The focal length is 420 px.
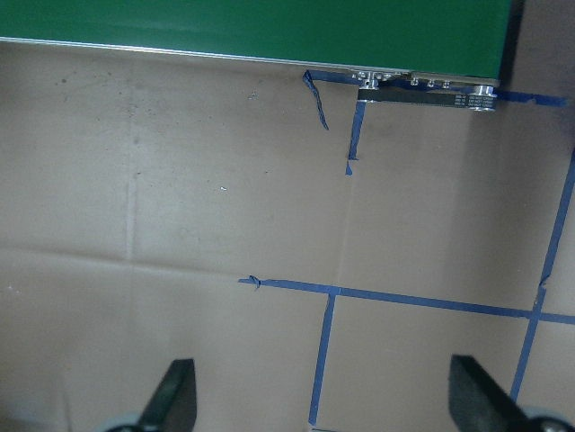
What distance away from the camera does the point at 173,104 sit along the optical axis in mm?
463

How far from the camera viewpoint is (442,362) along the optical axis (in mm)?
508

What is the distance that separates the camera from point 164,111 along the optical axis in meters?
0.465

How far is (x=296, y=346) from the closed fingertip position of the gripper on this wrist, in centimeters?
36.9

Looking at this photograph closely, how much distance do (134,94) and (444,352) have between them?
0.469 metres

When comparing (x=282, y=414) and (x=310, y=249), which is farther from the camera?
(x=282, y=414)

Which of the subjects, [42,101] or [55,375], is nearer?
[42,101]

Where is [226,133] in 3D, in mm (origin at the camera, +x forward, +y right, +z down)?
(467, -70, -92)

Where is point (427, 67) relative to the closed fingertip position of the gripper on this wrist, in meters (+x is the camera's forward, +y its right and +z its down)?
(0.213, 0.111, -0.191)

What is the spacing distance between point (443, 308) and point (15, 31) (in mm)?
532

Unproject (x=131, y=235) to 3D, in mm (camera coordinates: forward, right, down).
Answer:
(498, -188, 23)

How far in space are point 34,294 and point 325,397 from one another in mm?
388

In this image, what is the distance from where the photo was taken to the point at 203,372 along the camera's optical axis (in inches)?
20.87

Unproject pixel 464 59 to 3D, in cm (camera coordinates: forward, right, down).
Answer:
(37.2, 15.6, -13.9)

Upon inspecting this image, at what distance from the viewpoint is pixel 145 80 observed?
18.09 inches

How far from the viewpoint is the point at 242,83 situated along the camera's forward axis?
45.4 centimetres

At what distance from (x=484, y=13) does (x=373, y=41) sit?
0.099 m

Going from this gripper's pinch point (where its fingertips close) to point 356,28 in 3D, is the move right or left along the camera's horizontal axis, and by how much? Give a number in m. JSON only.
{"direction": "right", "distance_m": 0.048}

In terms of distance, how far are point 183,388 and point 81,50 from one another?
446 mm

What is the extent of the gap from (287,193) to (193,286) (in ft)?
0.534

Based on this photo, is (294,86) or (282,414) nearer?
(294,86)

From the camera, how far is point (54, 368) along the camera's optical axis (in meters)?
0.542

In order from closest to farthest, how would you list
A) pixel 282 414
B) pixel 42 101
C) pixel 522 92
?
pixel 522 92
pixel 42 101
pixel 282 414

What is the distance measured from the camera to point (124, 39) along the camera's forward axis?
38.4cm

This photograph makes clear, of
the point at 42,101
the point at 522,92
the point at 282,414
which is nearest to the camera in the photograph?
the point at 522,92

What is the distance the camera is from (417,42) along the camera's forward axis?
0.371 metres

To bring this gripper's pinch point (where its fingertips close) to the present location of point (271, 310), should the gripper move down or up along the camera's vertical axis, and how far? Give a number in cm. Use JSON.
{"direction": "down", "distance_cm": 5.7}
